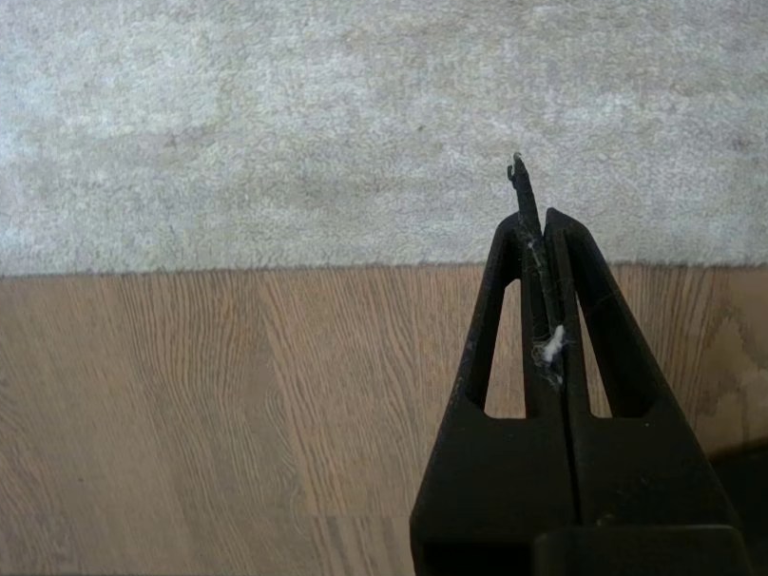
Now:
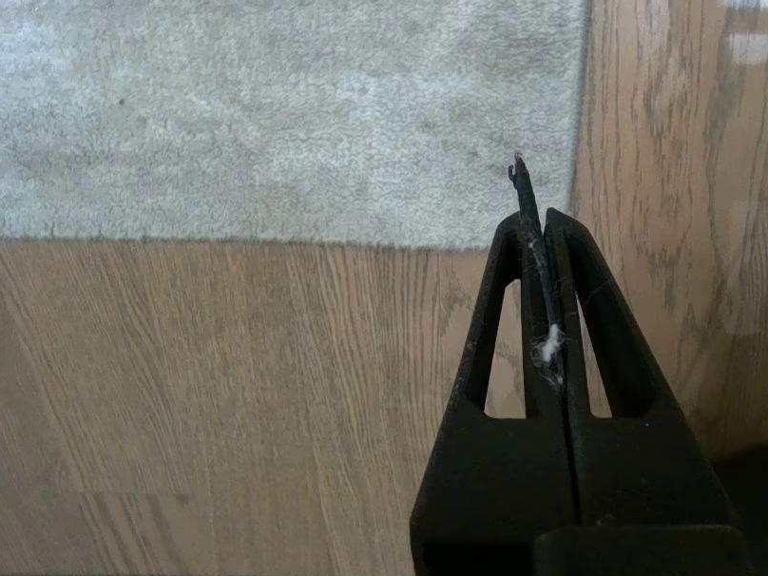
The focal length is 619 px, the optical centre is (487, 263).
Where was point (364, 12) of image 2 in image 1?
[683, 32]
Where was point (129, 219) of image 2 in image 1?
[411, 245]
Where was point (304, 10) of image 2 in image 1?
[622, 32]
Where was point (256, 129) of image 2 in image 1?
[555, 151]
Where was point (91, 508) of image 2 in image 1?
[323, 531]
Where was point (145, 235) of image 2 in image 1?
[423, 260]
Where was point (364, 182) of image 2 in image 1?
[663, 200]
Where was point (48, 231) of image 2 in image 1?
[325, 260]
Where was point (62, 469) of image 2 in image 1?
[298, 493]
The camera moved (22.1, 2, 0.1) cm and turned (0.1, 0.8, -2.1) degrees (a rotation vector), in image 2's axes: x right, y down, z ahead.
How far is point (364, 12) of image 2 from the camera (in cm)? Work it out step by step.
Match in image 1: (683, 32)
Lens distortion: small
Corrected for the turn = (683, 32) rotated by (-0.1, -0.8, 2.1) degrees = (682, 41)
Disparity in x = 682 − 364 = 318 px
Pixels from centre = 682 − 487 = 195 px
Depth = (focal length × move right − pixels from centre × move ahead) ÷ disparity = (619 × 22.1 − 195 × 0.1) ÷ 318 = (13679.9 − 19.5) ÷ 318 = 13660.4 ÷ 318 = 43.0 cm
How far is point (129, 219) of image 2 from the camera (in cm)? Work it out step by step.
Match in image 1: (411, 245)
Lens distortion: small
Corrected for the turn = (411, 245) rotated by (-0.1, -0.8, 2.1) degrees = (403, 243)
Disparity in x = 403 − 129 = 274 px
Pixels from centre = 403 − 487 = -84 px
Depth = (focal length × move right − pixels from centre × move ahead) ÷ disparity = (619 × 22.1 − (-84) × 0.1) ÷ 274 = (13679.9 − (-8.4)) ÷ 274 = 13688.3 ÷ 274 = 50.0 cm
